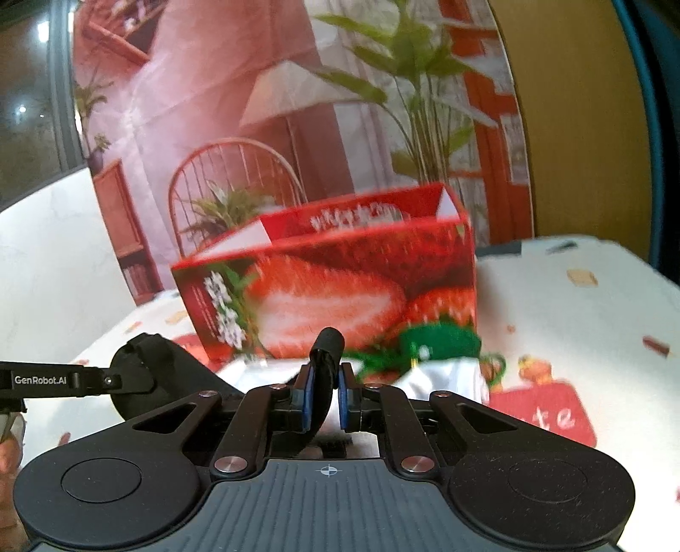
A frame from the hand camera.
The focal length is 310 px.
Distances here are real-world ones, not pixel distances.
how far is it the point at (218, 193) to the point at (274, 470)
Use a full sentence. In the real scene, the point at (218, 193) and the point at (274, 470) are separated by 80.6 centimetres, point to point.
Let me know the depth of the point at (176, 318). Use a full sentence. The z-distance from the camera to the point at (176, 318) is 54.5 centimetres.
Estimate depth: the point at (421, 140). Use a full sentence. Along the camera's viewing axis, the point at (421, 140) is 58.3 centimetres out.
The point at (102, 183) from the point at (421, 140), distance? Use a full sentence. Measured in 3D, the distance from the point at (102, 183) to the point at (421, 140) is 98.8 centimetres.
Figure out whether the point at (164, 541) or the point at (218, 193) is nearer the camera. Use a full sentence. Between the point at (218, 193) and the point at (164, 541), the one that comes first in depth is the point at (164, 541).
